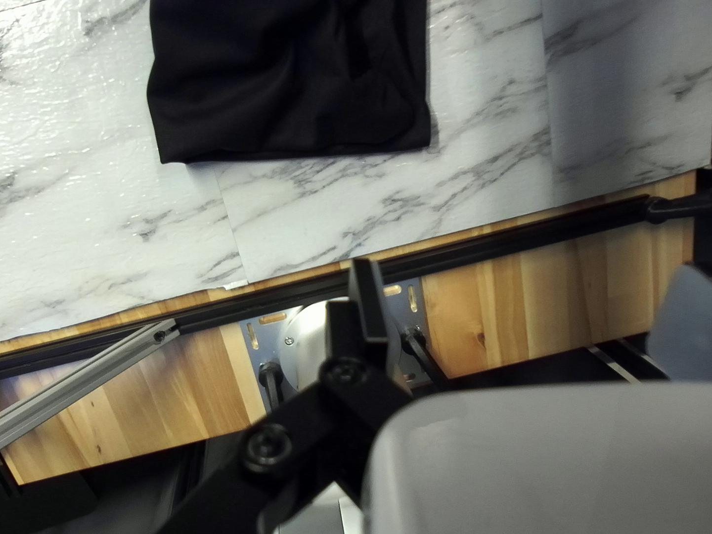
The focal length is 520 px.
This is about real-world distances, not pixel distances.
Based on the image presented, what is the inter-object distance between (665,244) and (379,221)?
0.30 m

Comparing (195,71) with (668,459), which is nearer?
(668,459)

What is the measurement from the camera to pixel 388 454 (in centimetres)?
7.4

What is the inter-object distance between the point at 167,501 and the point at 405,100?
0.85 meters

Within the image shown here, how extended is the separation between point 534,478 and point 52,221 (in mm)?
486

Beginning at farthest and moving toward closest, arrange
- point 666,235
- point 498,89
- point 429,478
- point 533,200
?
point 666,235, point 533,200, point 498,89, point 429,478

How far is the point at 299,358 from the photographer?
0.51 metres

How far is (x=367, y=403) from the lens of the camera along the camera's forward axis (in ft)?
0.32

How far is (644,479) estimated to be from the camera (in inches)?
2.75

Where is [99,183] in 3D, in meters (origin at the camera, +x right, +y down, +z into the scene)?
(-0.229, -0.075, 0.443)

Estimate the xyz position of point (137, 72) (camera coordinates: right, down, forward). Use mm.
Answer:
(-182, -162, 418)

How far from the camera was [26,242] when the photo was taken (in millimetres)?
449

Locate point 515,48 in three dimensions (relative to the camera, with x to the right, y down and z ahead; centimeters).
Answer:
(13.6, -18.8, 46.8)

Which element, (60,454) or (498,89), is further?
(60,454)

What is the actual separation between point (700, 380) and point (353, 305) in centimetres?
8.9

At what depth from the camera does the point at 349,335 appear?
0.12m

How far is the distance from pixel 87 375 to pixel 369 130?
321 millimetres

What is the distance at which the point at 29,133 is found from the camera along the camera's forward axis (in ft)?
1.38

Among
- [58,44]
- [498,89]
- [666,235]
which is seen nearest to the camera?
[58,44]

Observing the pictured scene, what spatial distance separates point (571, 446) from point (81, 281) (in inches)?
19.31

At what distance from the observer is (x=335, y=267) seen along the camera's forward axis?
1.678 ft

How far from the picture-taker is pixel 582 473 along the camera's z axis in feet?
0.23

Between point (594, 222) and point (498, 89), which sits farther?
point (594, 222)
